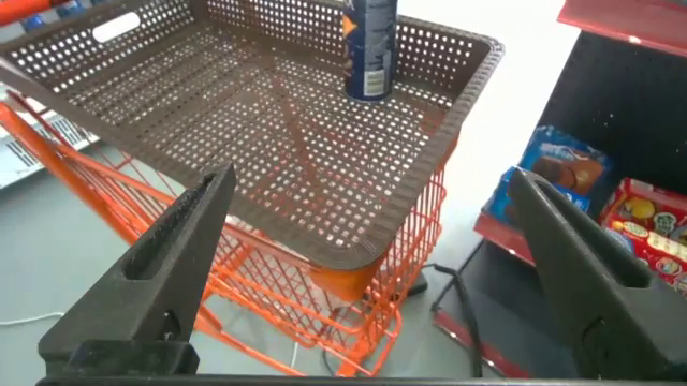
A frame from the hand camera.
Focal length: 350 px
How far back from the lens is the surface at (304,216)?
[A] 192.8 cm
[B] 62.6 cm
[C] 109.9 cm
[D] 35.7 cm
D
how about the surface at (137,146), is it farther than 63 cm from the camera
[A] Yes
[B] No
B
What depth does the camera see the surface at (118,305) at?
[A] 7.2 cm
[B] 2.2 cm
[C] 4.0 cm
A
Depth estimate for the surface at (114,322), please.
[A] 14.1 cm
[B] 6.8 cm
B
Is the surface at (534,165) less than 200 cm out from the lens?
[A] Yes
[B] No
A
